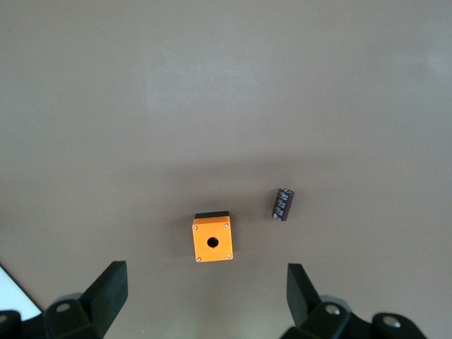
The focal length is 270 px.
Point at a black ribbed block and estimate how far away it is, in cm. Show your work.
Pixel: (283, 205)
Opposite edges: (278, 219), (287, 189)
Size in pixels = √((287 - 278)² + (219 - 189)²) = 31 px
Real size ≈ 6.5 cm
Depth = focal length · real size / size in pixels = 270 · 6.5 / 31 = 56.6 cm
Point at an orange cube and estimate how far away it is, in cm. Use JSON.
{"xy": [212, 240], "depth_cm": 53.1}
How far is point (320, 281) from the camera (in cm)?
60.7
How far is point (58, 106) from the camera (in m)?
0.520
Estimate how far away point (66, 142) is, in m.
0.534
